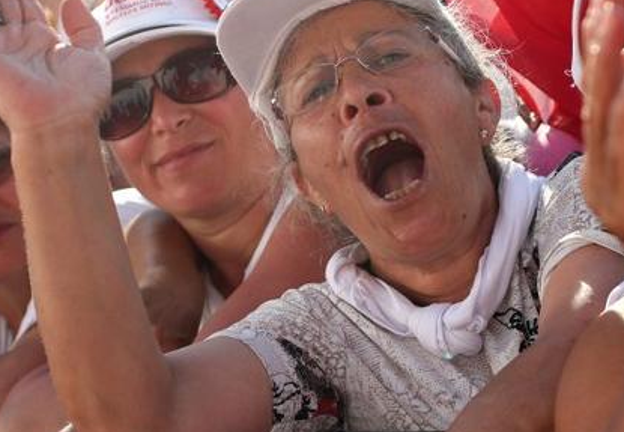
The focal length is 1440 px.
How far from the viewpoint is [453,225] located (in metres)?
2.32

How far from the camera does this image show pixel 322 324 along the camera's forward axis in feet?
7.91

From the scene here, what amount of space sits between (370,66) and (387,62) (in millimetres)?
29

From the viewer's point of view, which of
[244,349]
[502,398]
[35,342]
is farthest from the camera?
[35,342]

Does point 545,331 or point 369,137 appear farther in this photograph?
point 369,137

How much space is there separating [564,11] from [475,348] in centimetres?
70

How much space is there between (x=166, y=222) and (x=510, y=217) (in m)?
1.05

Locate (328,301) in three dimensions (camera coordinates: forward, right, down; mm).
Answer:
(2451, 27, 144)

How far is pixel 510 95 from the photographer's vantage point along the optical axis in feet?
8.78

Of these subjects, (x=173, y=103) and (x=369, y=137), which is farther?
(x=173, y=103)

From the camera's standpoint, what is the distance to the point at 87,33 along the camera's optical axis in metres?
2.14

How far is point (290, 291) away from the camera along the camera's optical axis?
249cm

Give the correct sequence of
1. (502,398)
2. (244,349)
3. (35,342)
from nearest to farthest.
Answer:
(502,398)
(244,349)
(35,342)

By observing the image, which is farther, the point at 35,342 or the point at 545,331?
the point at 35,342

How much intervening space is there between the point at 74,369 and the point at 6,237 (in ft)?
4.68

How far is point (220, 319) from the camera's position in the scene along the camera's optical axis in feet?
8.57

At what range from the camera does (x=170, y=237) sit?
123 inches

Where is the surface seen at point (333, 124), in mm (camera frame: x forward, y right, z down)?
(2389, 35, -152)

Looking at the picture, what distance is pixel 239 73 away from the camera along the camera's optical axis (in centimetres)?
258

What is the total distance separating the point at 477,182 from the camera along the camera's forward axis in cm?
240

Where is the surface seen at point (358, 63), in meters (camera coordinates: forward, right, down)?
(2.42, 0.08, -0.25)

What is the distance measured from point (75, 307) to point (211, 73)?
4.03 ft

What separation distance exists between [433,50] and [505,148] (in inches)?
10.6
